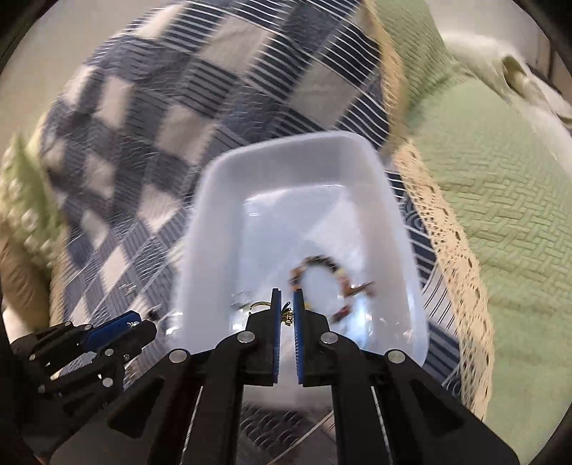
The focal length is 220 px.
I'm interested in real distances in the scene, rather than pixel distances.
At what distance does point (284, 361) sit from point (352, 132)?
29.6 centimetres

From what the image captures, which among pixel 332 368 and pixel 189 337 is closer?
pixel 332 368

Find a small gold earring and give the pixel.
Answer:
[286,316]

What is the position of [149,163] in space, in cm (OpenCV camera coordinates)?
(-21.7, -12.1, 29.3)

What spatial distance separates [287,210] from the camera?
297mm

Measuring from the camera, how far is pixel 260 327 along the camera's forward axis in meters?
0.089

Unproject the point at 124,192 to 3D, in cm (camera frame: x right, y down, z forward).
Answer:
(-29.6, -8.3, 32.3)

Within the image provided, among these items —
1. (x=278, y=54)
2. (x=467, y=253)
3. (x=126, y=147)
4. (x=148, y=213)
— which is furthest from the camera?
(x=148, y=213)

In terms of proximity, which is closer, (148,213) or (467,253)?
(467,253)

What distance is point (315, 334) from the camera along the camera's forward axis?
0.277ft

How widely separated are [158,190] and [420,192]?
1.289ft

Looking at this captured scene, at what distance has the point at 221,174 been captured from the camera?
0.276 meters

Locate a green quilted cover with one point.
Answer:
[508, 200]

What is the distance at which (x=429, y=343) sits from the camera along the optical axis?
0.156 metres

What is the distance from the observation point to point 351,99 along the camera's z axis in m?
0.242

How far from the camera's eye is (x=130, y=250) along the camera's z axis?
1.091ft

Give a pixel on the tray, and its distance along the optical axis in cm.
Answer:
(211, 214), 25.2 cm

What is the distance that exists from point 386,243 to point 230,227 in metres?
0.191

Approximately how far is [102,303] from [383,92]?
1.809 ft

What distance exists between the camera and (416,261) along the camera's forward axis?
19.5 centimetres
